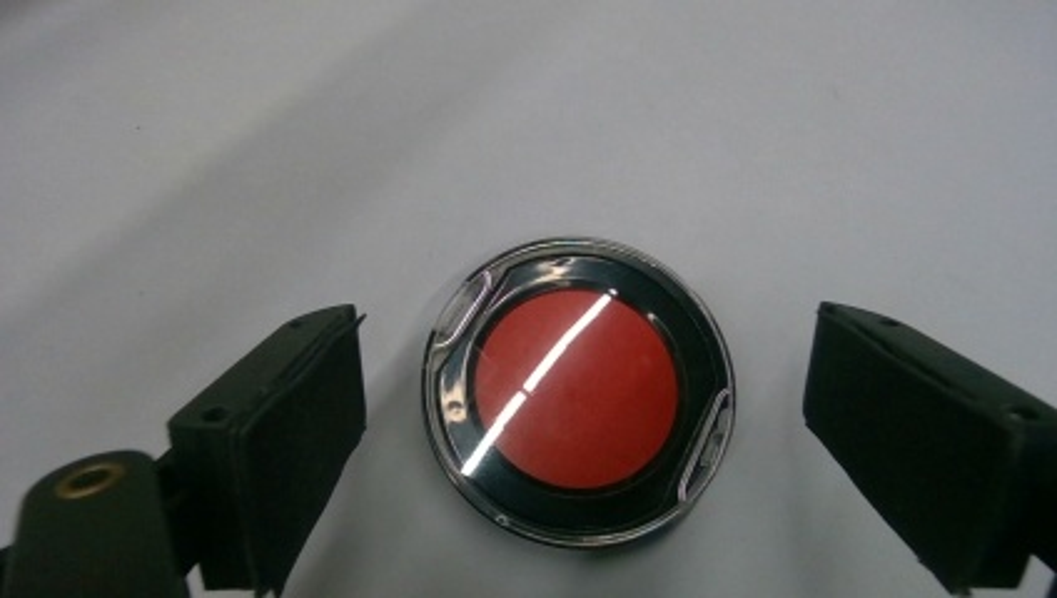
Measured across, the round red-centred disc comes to 0.04 m.
